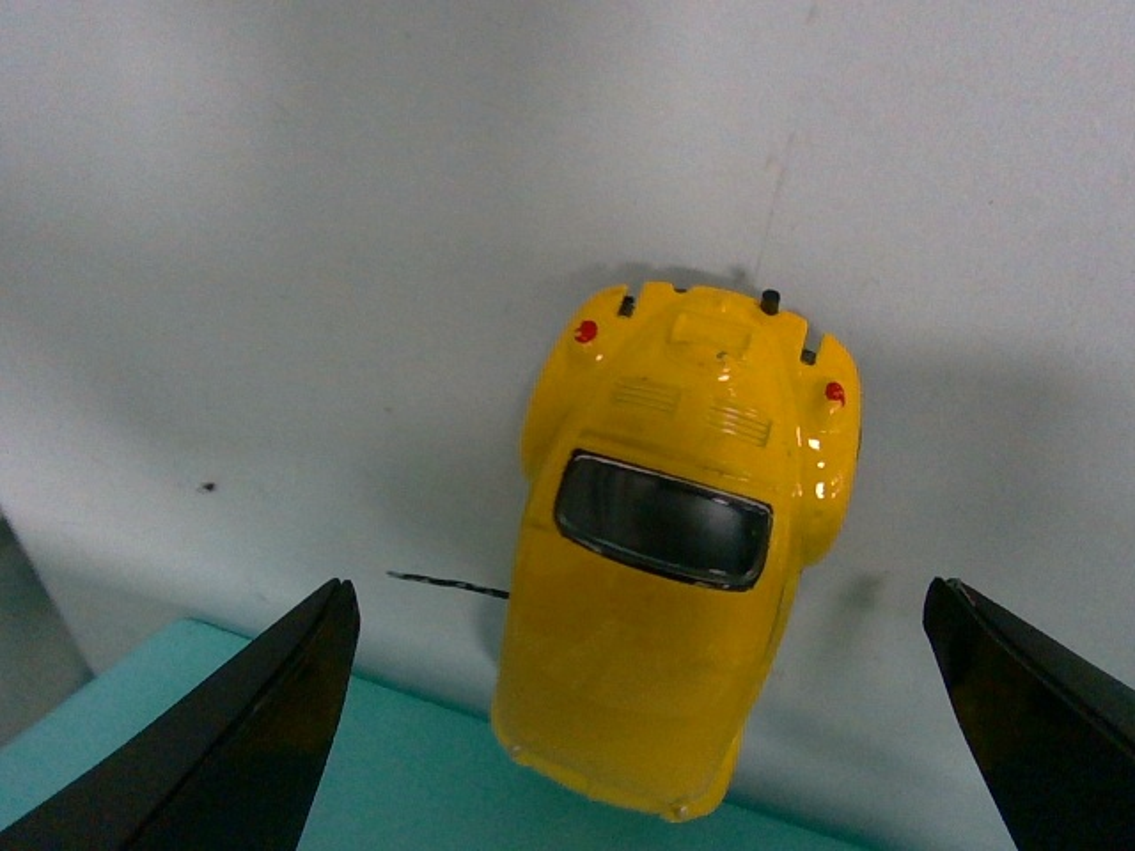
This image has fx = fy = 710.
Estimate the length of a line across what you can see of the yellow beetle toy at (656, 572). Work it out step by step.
Real size ≈ 7.9 cm
Edge pixels: (596, 799), (731, 292)
Apparent size = √((731 − 596)² + (799 − 292)²) = 525 px
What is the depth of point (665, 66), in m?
0.094
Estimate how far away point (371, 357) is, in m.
0.132
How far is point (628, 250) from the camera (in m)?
0.107
